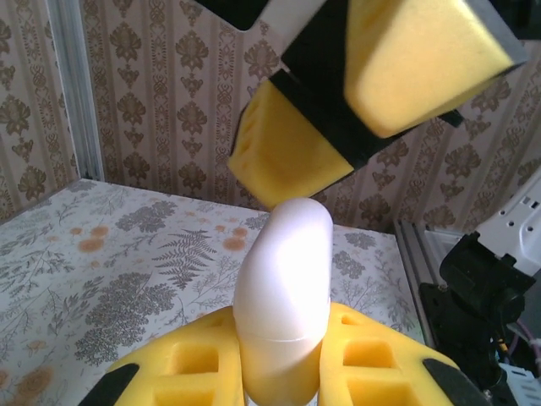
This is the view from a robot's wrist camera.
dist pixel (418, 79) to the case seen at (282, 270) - 0.053 metres
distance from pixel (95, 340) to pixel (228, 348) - 0.407 metres
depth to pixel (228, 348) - 0.067 metres
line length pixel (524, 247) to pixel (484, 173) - 0.354 metres
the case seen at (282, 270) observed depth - 0.067 metres
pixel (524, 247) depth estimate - 0.351 metres
